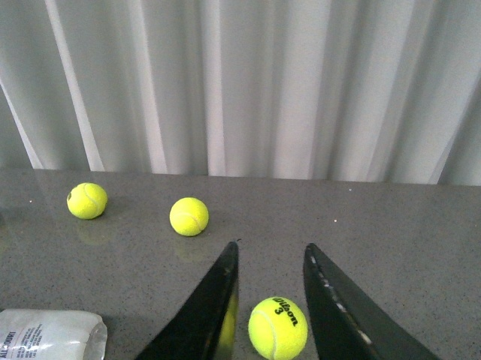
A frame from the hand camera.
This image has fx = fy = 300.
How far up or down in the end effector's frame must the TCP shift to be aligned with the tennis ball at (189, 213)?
It's 22.5 cm down.
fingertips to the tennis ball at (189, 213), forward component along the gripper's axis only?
The tennis ball at (189, 213) is 33.4 cm ahead.
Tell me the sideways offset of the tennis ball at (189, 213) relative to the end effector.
About 9.5 cm left.
